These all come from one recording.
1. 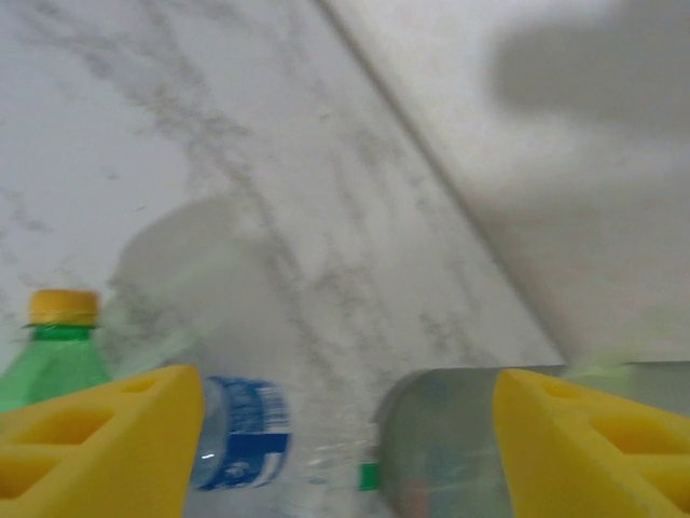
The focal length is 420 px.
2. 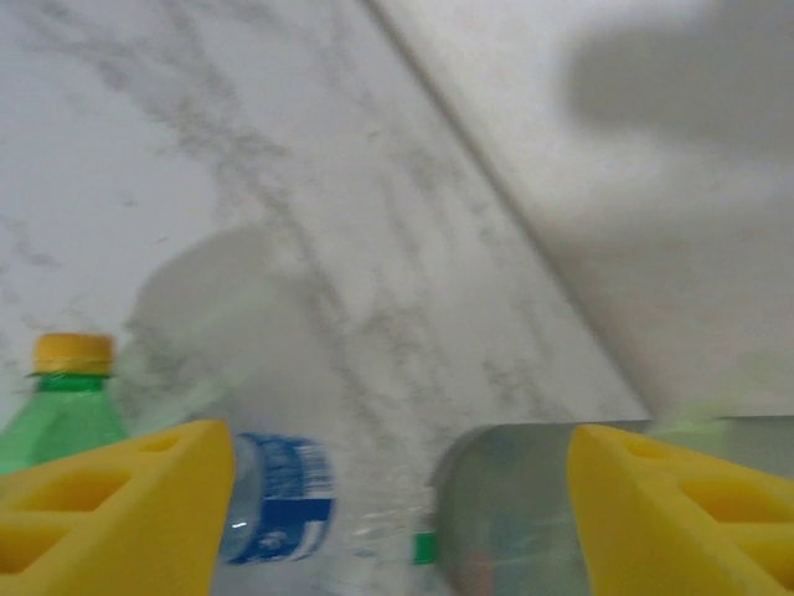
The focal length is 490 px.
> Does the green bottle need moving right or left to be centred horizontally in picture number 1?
right
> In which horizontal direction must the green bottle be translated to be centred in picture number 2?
right
